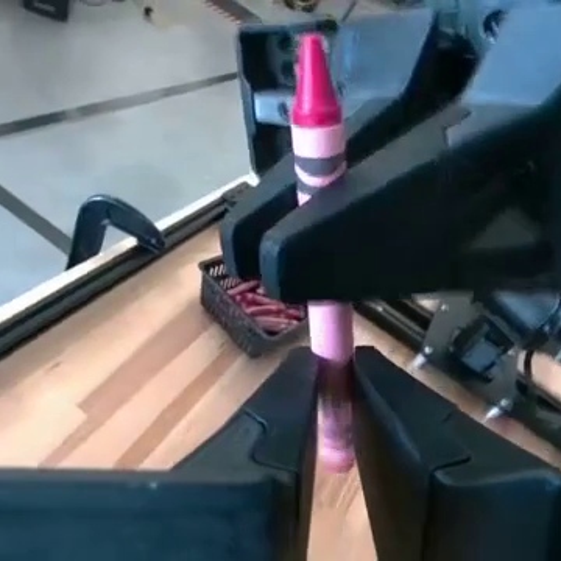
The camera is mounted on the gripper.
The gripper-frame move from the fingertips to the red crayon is 0 inches left, 2 inches up and 0 inches back.
